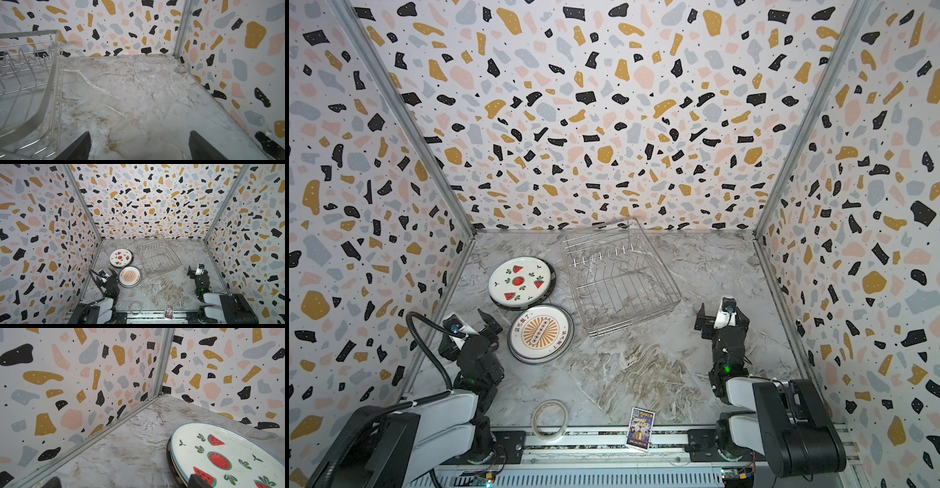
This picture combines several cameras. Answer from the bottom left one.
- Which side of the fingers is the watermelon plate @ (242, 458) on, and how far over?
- Roughly 23.9 centimetres right for the watermelon plate @ (242, 458).
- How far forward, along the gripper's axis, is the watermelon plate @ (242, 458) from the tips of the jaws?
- I'd say 12.7 centimetres.
